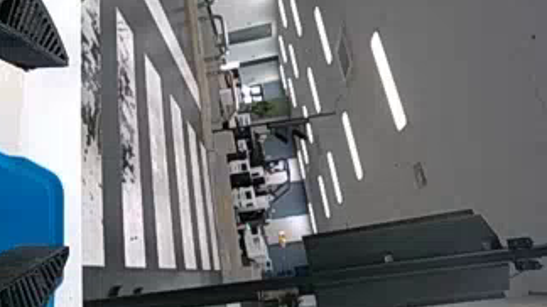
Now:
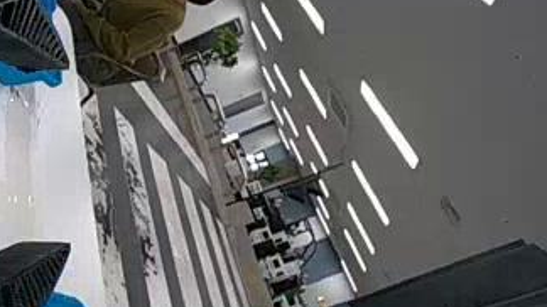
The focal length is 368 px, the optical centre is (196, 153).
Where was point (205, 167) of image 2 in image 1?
[198, 90]
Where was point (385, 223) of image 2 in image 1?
[359, 177]
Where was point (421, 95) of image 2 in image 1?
[428, 59]
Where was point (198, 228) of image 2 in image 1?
[180, 148]
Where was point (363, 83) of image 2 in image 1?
[376, 36]
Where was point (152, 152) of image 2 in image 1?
[148, 64]
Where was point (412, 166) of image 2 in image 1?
[399, 128]
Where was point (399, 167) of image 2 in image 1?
[386, 128]
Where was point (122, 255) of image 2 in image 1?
[103, 158]
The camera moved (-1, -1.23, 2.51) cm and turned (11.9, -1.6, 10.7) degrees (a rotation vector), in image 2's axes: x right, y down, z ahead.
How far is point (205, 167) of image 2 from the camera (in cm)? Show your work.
Match in image 1: (198, 90)
Lens distortion: small
Without the rotation = (198, 90) rotated by (-11.9, 1.6, -10.7) degrees = (204, 166)
Disparity in x = 204 − 205 = -1 px, too small to triangulate
Estimated depth ≈ 755.2 cm
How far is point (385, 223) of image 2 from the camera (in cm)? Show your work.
Match in image 1: (359, 177)
Lens distortion: small
Without the rotation = (359, 177) rotated by (-11.9, 1.6, -10.7) degrees = (385, 223)
Disparity in x = 385 − 385 = 0 px, too small to triangulate
Estimated depth ≈ 624.0 cm
